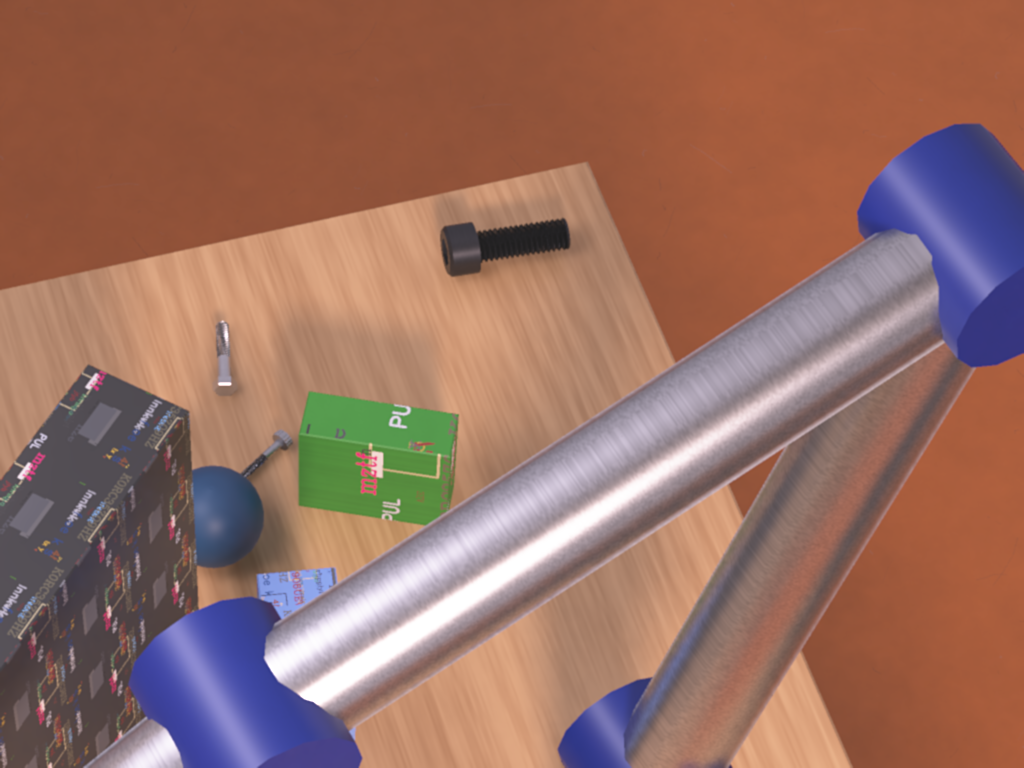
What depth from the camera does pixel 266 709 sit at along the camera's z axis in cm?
122.7

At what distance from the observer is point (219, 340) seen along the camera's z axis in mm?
1886

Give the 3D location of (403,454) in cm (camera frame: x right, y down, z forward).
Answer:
(-6.0, 3.9, 177.4)

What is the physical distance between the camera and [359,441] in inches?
69.78

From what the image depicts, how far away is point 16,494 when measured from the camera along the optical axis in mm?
1495

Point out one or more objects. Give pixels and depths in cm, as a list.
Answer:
- bolt (223, 362): 187.6 cm

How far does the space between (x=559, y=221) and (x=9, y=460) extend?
1.172ft

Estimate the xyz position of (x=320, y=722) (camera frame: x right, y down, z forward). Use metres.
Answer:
(-0.073, 0.129, 1.232)

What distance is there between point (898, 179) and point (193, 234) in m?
1.911

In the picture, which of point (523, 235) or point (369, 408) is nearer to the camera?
point (369, 408)

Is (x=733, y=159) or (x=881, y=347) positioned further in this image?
(x=733, y=159)

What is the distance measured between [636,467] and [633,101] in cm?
203.0

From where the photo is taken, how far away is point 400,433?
177.7cm

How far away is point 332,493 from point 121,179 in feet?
4.570

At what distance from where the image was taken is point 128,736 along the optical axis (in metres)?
1.260

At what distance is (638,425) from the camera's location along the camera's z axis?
124.9 centimetres

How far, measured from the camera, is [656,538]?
72.10 inches

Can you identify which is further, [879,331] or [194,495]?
[194,495]
